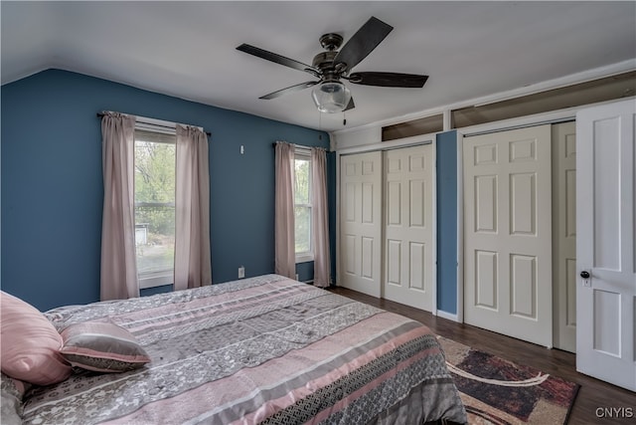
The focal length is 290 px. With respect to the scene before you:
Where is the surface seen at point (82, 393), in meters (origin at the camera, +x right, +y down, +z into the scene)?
(-0.88, 0.68, 1.08)

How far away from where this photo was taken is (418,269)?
3.75 metres

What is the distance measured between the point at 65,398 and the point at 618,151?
11.6ft

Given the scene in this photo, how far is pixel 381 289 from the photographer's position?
4.18 metres

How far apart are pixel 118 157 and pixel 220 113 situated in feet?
4.11

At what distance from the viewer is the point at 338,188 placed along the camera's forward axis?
4.70m

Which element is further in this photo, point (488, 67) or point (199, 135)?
point (199, 135)

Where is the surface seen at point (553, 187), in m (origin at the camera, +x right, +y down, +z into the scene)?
(2.25, -0.24, 2.74)

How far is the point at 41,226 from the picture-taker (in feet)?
7.94

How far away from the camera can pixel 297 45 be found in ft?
6.84

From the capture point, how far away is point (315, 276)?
4.46m

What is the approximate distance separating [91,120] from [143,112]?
45cm

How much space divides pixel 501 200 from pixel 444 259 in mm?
916

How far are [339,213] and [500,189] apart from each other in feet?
7.63

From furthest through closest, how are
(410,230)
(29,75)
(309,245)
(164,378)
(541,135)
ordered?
(309,245), (410,230), (541,135), (29,75), (164,378)

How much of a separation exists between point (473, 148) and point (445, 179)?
0.45m

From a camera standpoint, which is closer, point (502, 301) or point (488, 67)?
point (488, 67)

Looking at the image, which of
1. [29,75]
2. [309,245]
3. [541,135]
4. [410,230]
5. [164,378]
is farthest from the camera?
[309,245]

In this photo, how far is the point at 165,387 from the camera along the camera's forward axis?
1130mm

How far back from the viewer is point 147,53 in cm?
222

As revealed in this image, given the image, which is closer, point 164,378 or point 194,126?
point 164,378

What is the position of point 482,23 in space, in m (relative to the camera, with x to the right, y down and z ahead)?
(1.06, -1.21, 1.84)

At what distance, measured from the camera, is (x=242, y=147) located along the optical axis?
12.1ft
